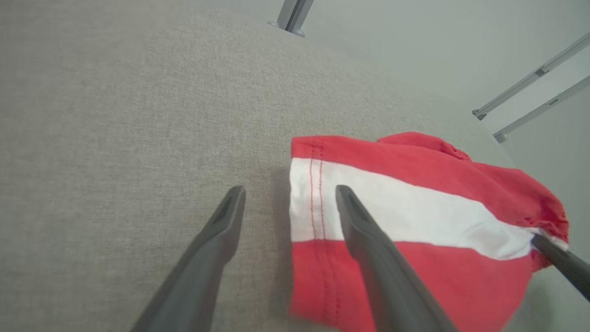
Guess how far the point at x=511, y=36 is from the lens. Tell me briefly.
Seen from the camera, the point at x=511, y=36 lies at a depth of 0.700 m.
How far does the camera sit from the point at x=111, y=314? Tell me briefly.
The point at x=111, y=314 appears at a camera distance of 0.088 m.
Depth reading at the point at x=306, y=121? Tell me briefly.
From the viewpoint of this photo, the point at x=306, y=121 is 0.198 m away.
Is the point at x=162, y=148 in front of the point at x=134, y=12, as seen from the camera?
Yes
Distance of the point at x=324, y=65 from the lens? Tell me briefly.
The camera sees the point at x=324, y=65 at a depth of 0.277 m.
